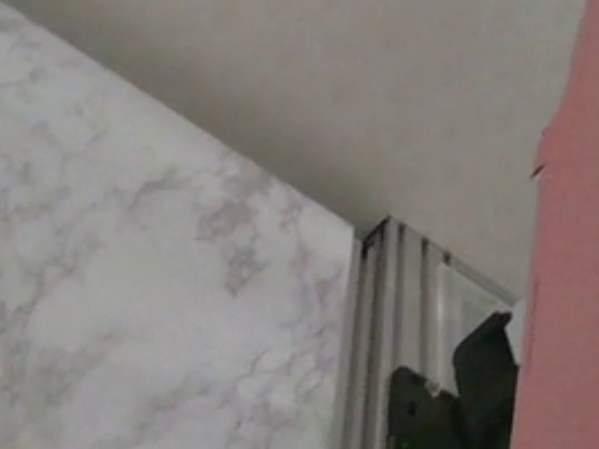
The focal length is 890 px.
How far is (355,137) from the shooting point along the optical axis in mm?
868

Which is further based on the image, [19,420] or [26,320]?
[26,320]

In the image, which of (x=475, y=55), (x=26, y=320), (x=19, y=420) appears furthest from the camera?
(x=475, y=55)

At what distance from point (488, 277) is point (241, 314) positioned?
0.369 meters

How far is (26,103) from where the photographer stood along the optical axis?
0.693 metres

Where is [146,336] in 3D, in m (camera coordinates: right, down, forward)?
(-0.101, 0.075, 0.601)

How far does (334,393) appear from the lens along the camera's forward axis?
2.200 ft

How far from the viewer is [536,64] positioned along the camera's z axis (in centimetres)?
80.4

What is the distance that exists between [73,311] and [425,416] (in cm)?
28.4

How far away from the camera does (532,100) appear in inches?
32.52

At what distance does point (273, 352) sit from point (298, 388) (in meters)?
0.034

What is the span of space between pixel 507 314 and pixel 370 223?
1.103 ft

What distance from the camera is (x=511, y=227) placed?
35.78 inches

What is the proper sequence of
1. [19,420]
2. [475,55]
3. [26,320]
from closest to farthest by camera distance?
1. [19,420]
2. [26,320]
3. [475,55]

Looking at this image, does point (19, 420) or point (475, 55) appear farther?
point (475, 55)

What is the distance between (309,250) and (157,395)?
0.250m

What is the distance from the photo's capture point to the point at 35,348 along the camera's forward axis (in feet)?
1.773

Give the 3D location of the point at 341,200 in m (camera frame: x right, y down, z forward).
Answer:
(0.044, -0.024, 0.907)

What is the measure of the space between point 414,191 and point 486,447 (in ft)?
1.190

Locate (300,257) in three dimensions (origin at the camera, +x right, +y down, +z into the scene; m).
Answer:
(0.002, 0.029, 0.767)

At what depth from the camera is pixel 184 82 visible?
0.844 metres

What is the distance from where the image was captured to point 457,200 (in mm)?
897
